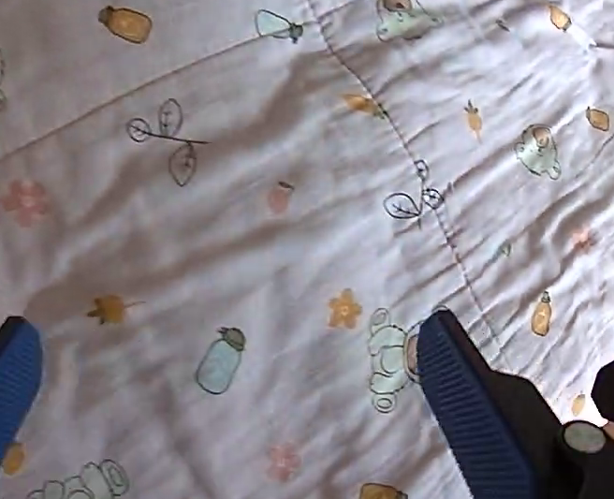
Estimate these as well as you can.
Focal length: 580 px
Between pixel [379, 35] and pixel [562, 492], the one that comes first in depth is pixel [562, 492].
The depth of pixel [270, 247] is 24.4 centimetres.
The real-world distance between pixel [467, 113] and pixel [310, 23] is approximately 9.8 centimetres.
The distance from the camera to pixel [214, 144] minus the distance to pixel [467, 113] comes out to -5.7 centimetres.
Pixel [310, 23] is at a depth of 26.7 centimetres.
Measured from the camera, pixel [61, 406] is 20.2 centimetres away.
